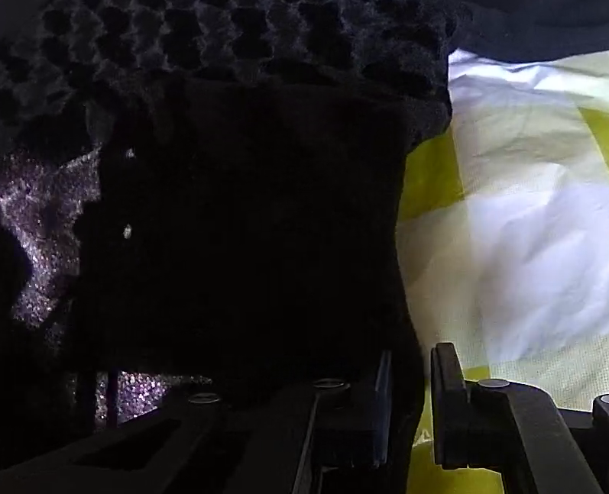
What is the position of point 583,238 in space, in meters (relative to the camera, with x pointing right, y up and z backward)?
(0.088, 0.002, -0.166)

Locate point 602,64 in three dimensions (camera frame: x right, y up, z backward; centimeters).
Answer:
(13.5, 8.5, -22.6)

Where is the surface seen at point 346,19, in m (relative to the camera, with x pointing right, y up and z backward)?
(0.019, 0.117, -0.276)

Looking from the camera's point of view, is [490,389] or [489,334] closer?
[490,389]

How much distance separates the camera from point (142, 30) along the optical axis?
33.0 cm

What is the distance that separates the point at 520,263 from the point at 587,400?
4.9 centimetres

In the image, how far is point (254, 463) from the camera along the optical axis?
73 mm

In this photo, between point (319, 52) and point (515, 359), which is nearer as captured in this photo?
point (515, 359)

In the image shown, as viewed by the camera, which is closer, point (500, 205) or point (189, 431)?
point (189, 431)

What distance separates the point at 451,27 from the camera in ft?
0.80

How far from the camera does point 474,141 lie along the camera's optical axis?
0.659ft

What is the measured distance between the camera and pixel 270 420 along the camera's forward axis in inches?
3.36

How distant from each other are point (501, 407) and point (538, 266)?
90mm

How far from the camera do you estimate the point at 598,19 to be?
0.23 meters

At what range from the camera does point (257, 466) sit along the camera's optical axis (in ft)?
0.24

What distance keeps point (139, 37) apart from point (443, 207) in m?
0.23

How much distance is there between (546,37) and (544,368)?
163 mm

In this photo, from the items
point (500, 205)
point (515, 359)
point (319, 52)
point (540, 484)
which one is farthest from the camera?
point (319, 52)

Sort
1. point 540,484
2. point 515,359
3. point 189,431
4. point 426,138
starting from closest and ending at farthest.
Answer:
1. point 540,484
2. point 189,431
3. point 515,359
4. point 426,138

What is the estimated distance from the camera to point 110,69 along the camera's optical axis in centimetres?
31.0

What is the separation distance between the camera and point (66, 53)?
0.33m

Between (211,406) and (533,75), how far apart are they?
21.0 cm

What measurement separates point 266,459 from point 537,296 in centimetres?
11.9
